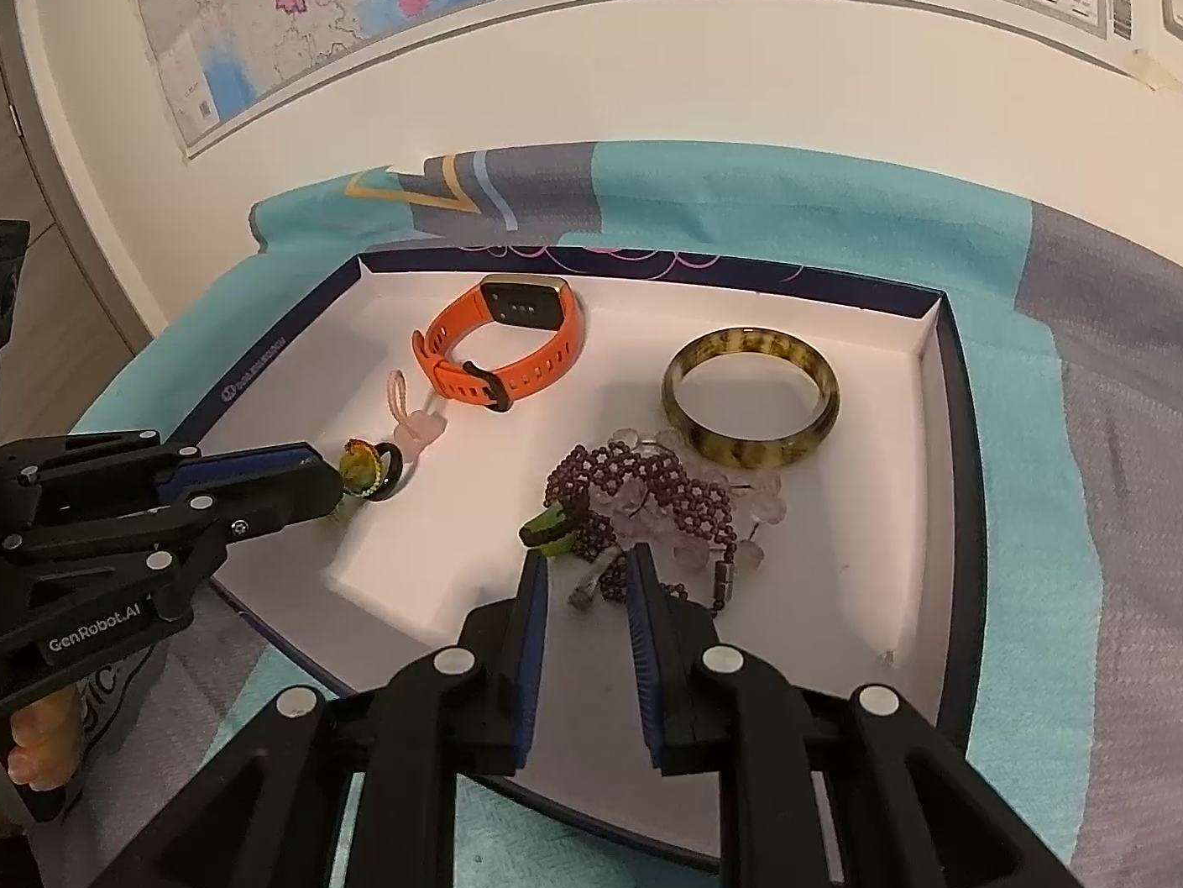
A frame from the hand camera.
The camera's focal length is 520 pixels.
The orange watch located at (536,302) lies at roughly 212 mm from the camera.
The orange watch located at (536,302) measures 66 mm across.
